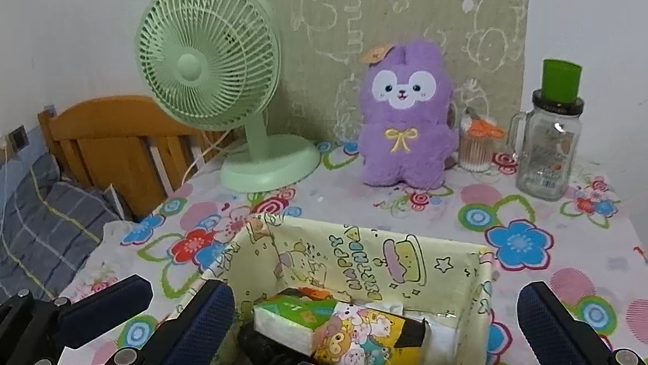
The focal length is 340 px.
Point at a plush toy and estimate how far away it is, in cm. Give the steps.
Pixel: (407, 139)
Opposite edges: (362, 113), (446, 116)
Apparent size = sqrt((446 - 362)**2 + (116 - 113)**2) = 84 px
Actual size ~ 12.0 cm
Depth = focal length * actual size / apparent size = 340 * 12.0 / 84 = 48.6 cm
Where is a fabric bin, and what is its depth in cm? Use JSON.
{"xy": [444, 278], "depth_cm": 25.1}
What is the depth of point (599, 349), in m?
0.067
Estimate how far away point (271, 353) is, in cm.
22.6
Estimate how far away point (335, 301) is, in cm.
26.9
